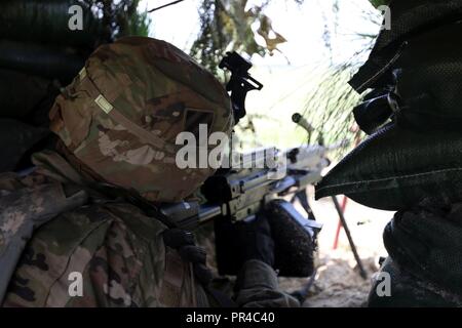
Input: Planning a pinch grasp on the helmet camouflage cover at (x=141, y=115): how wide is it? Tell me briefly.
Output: I'd say 0.27 meters.
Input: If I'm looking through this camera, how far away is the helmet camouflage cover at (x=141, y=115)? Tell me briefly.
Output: 1.25 meters from the camera.
